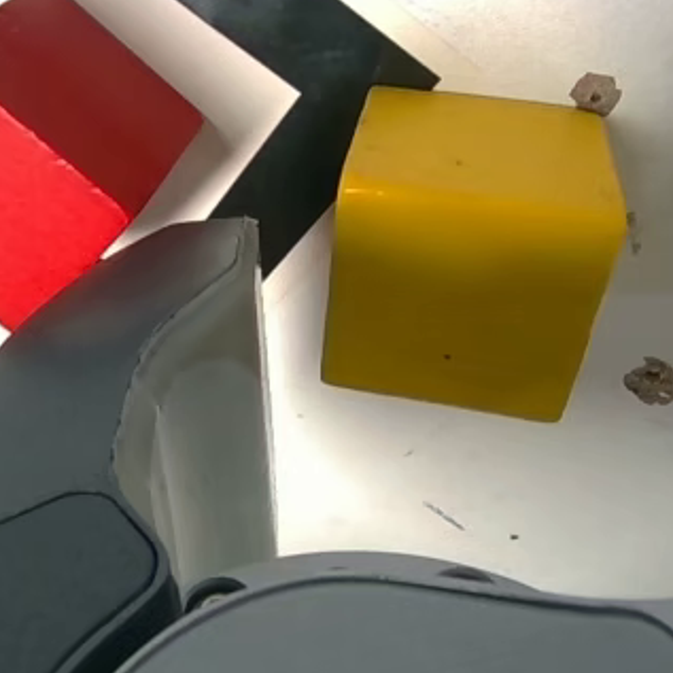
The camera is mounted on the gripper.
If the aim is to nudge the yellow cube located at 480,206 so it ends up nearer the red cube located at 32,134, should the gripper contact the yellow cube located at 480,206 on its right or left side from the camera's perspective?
right
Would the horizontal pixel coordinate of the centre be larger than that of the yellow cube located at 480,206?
no
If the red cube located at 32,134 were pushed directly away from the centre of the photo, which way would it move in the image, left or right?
left
